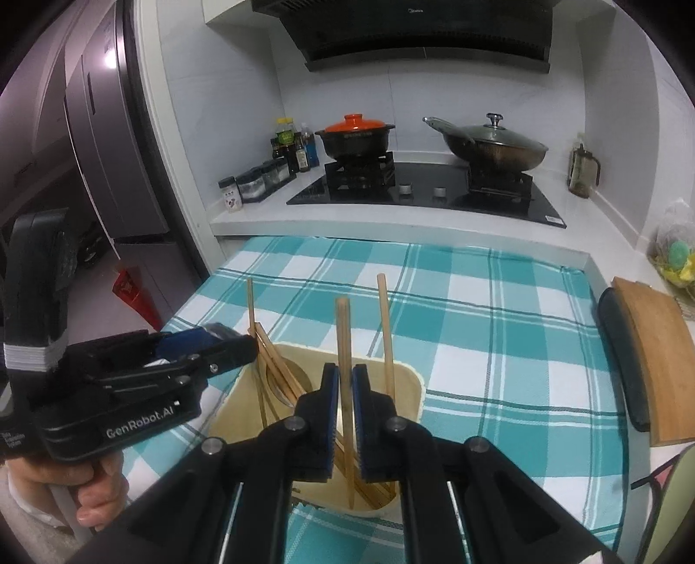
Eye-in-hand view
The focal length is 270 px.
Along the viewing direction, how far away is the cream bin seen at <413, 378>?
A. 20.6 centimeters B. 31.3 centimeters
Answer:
A.
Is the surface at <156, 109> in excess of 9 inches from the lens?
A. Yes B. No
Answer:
A.
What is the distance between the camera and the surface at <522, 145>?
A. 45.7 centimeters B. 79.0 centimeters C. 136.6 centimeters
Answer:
A.
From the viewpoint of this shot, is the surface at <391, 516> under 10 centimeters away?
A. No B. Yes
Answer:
A.
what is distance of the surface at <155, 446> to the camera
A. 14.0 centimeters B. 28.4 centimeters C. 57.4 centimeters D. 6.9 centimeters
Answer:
B.
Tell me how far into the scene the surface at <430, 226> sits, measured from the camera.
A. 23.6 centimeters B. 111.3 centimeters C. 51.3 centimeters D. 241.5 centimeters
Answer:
C.
